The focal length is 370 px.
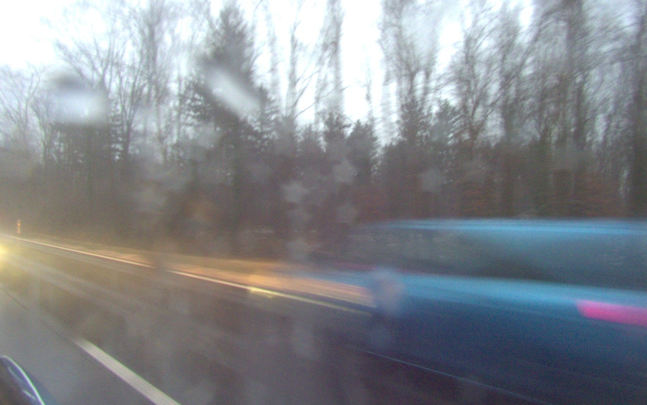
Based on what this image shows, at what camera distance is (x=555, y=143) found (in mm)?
13099

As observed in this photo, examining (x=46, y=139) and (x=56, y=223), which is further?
(x=46, y=139)

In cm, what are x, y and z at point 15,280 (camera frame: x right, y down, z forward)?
(-677, 167, 804)

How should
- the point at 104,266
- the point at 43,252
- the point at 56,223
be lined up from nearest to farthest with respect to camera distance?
the point at 104,266
the point at 43,252
the point at 56,223

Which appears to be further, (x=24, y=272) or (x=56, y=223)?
(x=56, y=223)

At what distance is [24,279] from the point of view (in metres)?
8.35

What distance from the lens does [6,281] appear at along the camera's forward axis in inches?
313

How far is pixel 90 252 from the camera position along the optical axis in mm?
15861

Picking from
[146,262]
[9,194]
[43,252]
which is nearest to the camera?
[146,262]

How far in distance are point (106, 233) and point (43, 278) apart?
97.6 feet

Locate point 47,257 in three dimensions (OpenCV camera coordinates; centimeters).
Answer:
(-954, 186, 1262)

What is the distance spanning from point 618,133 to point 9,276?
35.2 m

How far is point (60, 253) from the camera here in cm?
1431

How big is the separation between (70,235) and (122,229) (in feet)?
13.2

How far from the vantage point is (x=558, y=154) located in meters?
13.1

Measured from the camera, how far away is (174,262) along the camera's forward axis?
40.6ft

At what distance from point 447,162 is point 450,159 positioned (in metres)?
0.57

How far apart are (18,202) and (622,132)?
7619 cm

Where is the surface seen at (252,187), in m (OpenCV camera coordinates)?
(-3.90, -0.77, 20.05)

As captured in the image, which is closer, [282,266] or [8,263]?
[8,263]

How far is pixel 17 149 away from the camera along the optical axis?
56255mm

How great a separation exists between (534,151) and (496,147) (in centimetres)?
844

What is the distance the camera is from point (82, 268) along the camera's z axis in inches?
400
